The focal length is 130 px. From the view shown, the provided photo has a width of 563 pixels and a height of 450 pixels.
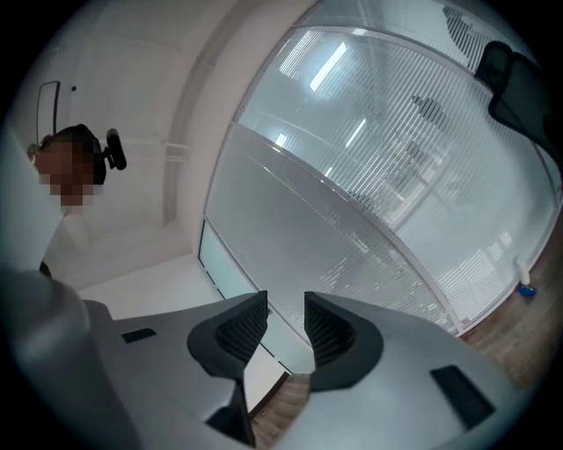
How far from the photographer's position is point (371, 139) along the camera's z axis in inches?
17.78

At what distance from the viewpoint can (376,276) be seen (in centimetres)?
55.9

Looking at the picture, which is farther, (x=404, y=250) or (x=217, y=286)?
(x=217, y=286)

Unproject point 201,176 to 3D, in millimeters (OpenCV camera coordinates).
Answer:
(-898, -543, 1266)

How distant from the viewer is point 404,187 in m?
0.42

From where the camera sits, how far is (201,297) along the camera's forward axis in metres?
1.51

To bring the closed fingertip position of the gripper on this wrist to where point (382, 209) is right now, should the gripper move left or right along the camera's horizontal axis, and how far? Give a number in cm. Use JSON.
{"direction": "right", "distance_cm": 42.9}

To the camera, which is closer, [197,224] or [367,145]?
[367,145]

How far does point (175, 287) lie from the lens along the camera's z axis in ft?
4.74

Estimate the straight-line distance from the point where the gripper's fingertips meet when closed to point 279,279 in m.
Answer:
0.89

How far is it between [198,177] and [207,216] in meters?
0.47

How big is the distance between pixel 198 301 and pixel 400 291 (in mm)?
2103

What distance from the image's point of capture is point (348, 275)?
0.64m

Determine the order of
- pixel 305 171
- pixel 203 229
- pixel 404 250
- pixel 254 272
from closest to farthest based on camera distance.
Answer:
pixel 404 250 < pixel 305 171 < pixel 254 272 < pixel 203 229

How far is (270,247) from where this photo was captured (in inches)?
36.03

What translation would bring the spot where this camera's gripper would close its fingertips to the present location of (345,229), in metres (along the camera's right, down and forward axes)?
(0.305, -0.033, 0.507)

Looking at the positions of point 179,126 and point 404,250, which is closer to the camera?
point 404,250

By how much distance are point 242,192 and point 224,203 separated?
0.882 ft

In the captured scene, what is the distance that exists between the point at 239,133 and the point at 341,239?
104.0cm

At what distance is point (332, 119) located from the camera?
1.711 feet

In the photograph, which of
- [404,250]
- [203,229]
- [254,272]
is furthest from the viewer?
[203,229]

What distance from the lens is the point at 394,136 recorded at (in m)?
0.39

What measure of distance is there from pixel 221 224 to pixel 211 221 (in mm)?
197

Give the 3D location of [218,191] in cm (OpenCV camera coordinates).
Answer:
(-61.3, -32.5, 114.8)

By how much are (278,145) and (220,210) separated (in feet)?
2.65

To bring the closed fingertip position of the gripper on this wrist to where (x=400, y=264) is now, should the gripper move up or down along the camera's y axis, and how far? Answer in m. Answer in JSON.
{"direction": "down", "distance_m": 0.128}

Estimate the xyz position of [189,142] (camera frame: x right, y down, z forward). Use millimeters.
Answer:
(-1256, -1105, 1373)
